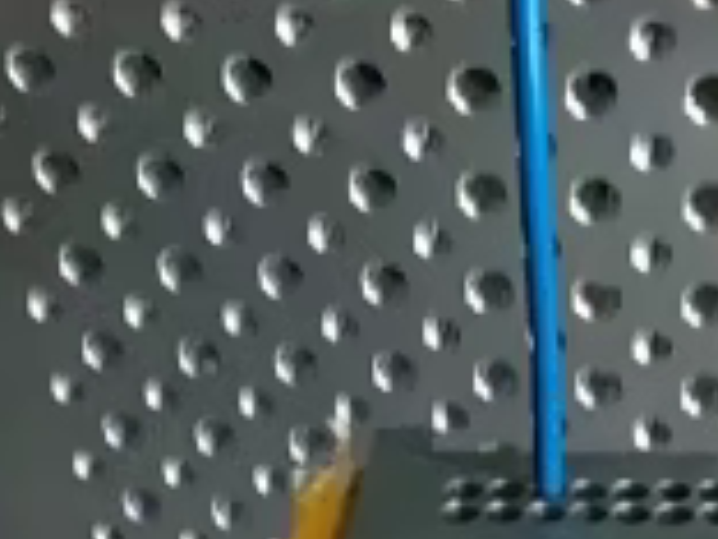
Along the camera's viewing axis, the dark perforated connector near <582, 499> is 11.5 cm out.
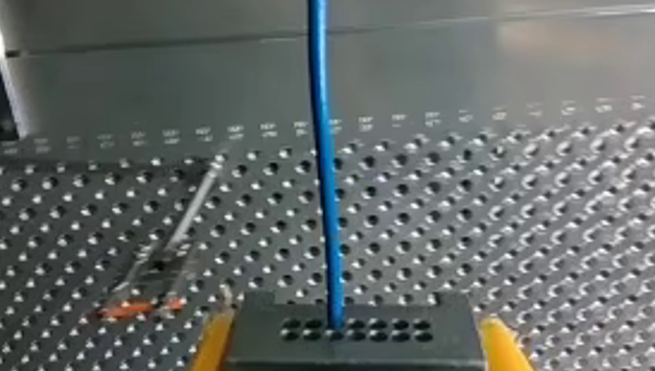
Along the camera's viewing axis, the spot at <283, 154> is 45.0 cm out.
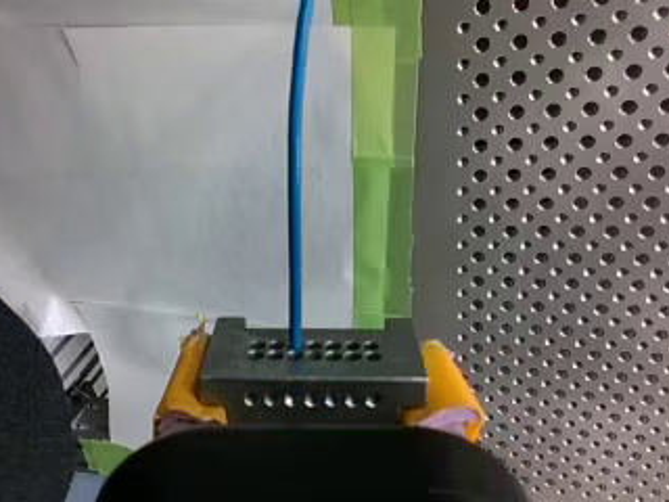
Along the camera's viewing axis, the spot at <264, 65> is 39.9 cm out.
